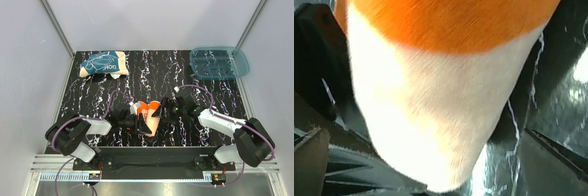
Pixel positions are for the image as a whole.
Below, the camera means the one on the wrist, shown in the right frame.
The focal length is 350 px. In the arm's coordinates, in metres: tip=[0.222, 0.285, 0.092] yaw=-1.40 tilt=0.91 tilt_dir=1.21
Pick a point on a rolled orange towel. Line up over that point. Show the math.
Rolled orange towel: at (451, 43)
Where the gripper would land: (470, 112)
Offset right in the image ≈ 0.005 m (measured in the arm's xy plane; from this camera angle, the point appears left of the landing spot)
Offset up in the image ≈ 0.041 m
Image right, in the arm's axes = (cos(yaw), sin(yaw)) = (cos(-1.40), sin(-1.40)) = (0.170, -0.985)
Image up, in the arm's axes = (-sin(yaw), cos(yaw)) = (0.985, 0.170)
Move = offset right · image right + offset up · image up = 0.005 · (0.170, -0.985) + 0.041 · (0.985, 0.170) = (0.041, 0.002) m
New position = tip + move = (0.222, 0.285) + (0.041, 0.002) = (0.263, 0.287) m
Length of the move = √(0.041² + 0.002²) = 0.041 m
Lined up already (within 0.02 m)? 0.041 ≥ 0.02, so no
